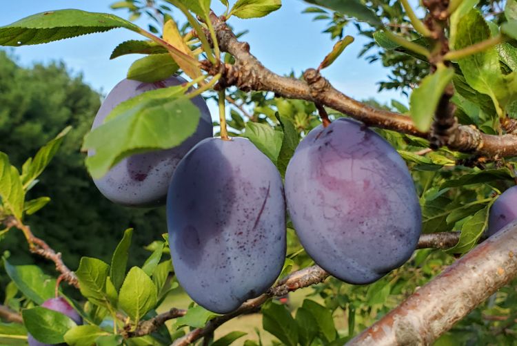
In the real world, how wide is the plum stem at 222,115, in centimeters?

0.2 centimetres.

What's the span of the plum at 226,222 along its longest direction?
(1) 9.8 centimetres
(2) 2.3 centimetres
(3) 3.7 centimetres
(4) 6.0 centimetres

(4) 6.0 centimetres

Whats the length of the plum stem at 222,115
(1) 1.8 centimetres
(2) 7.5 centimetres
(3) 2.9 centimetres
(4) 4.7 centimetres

(1) 1.8 centimetres

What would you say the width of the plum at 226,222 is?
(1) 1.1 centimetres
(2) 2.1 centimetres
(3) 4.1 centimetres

(3) 4.1 centimetres

